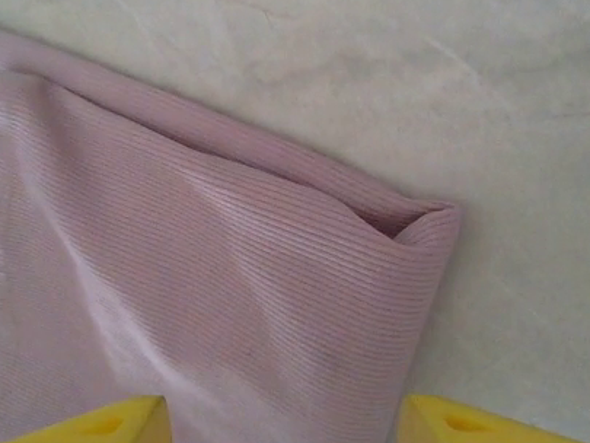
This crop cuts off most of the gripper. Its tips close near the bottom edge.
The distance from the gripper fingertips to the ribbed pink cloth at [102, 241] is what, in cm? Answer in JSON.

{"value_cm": 12.6}

